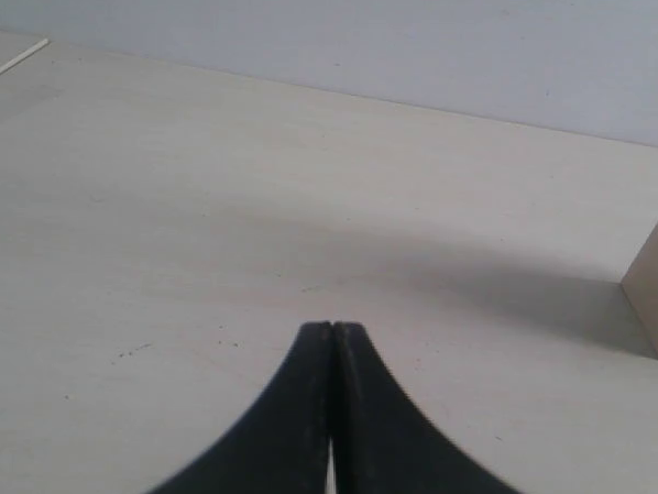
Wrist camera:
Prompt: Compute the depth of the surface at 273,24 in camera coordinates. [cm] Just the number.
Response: 61.9

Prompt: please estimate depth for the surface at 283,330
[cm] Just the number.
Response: 35.1

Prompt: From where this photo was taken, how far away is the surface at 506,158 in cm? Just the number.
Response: 58.4

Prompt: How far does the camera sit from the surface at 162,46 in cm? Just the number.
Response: 64.8

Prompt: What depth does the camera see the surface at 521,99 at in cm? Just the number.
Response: 64.7

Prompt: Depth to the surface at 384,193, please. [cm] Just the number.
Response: 49.6

